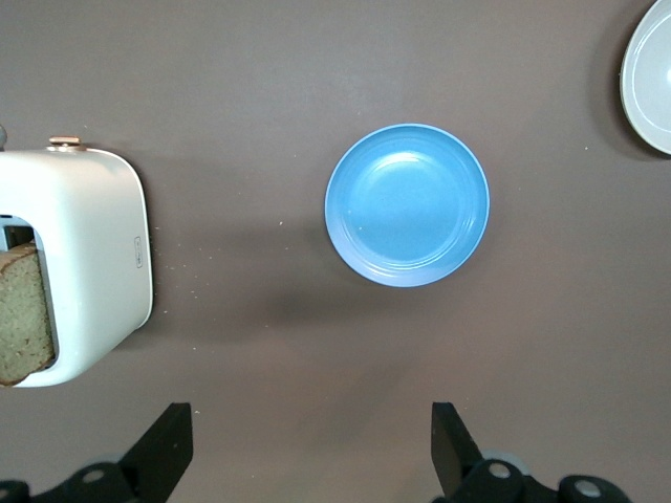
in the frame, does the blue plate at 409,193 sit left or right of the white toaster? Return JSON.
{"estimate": "right"}

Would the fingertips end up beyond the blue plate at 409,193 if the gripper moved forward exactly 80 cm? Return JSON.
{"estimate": true}

